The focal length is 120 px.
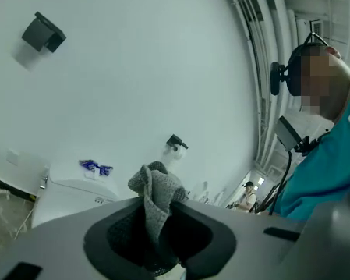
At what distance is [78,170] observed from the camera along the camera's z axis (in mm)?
414

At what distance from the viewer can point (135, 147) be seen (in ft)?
2.782

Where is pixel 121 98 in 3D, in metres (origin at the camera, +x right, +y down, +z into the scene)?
(-0.313, -0.254, 0.628)

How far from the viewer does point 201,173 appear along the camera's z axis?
5.779 feet

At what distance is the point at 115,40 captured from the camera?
0.462m

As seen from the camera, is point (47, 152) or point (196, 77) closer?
point (47, 152)

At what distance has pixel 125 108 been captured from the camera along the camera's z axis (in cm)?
67.5

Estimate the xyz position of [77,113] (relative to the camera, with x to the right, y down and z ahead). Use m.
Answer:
(-0.527, -0.146, 0.504)

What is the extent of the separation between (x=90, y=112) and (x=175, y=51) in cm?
68.1

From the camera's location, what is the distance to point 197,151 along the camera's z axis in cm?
140.7

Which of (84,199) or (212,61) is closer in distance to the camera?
(84,199)

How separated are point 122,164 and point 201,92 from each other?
918 millimetres

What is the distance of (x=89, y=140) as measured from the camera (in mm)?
608

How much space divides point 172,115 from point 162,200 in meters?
0.880

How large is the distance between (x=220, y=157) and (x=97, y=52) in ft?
6.472

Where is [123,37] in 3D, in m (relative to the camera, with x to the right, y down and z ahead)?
(-0.256, -0.562, 0.480)

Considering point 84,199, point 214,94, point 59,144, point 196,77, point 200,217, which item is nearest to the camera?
point 200,217

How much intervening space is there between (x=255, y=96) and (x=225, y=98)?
1021 mm

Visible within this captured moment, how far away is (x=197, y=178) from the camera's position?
1772mm

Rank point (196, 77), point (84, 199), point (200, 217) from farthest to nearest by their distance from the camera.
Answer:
1. point (196, 77)
2. point (84, 199)
3. point (200, 217)

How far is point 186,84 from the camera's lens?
88.6cm

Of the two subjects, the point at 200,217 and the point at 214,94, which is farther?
the point at 214,94

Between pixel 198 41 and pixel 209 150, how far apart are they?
4.063ft
